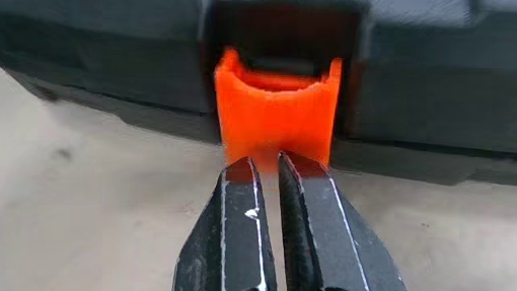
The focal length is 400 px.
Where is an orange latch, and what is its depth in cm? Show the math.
Location: (271, 113)
Endpoints: (218, 106), (334, 117)
Apparent size = sqrt((334 - 218)^2 + (117 - 106)^2) = 117 px
Actual size ≈ 2.6 cm
Depth = focal length * actual size / apparent size = 400 * 2.6 / 117 = 8.9 cm
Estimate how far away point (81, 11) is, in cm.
10.2
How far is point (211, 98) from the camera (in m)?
0.109
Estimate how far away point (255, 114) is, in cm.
8.9
